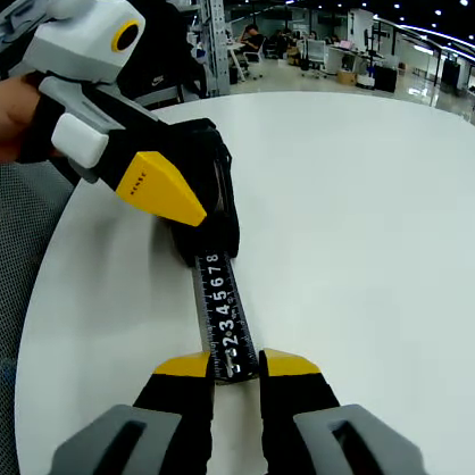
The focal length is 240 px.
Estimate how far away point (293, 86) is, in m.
3.138
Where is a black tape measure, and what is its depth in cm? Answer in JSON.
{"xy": [226, 334], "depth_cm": 12.0}
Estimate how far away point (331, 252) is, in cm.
17.2
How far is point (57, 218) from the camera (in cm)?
25.1
